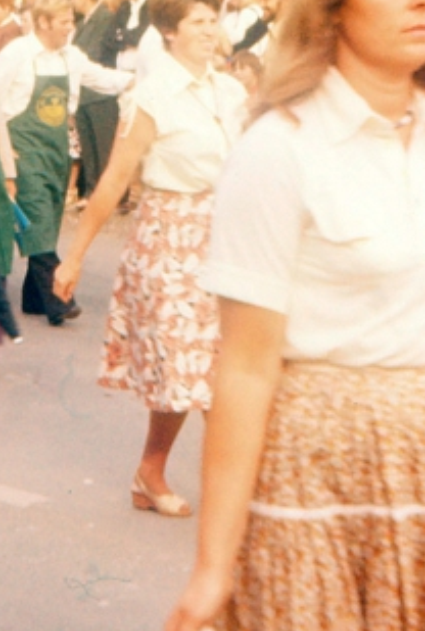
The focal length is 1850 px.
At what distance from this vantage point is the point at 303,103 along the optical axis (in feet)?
9.74

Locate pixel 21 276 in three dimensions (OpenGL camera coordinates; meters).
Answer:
(-1.35, 0.27, -13.04)

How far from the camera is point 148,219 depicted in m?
6.67

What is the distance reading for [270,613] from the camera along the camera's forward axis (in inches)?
115

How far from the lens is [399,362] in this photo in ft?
9.58

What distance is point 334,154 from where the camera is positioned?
115 inches

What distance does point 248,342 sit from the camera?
113 inches

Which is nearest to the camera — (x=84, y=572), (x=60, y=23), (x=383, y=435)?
(x=383, y=435)

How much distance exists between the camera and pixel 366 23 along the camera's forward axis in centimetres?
295

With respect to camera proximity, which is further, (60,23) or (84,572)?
(60,23)

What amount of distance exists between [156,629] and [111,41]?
35.5 feet

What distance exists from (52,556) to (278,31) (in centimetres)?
355

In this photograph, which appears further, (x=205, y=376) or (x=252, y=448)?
(x=205, y=376)

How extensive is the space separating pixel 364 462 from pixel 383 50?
65 centimetres

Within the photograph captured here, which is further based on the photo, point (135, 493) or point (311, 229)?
point (135, 493)

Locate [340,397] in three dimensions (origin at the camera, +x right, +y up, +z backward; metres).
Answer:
(0.20, -0.13, -2.89)

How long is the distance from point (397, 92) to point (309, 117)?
0.53 ft

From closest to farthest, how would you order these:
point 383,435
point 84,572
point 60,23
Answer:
point 383,435 → point 84,572 → point 60,23

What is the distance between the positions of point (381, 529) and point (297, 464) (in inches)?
6.3

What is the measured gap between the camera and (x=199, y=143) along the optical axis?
6.53 meters

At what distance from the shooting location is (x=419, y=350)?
293 cm

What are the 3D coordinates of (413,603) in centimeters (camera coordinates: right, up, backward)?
(31, -44, -290)

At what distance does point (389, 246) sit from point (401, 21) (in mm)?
361
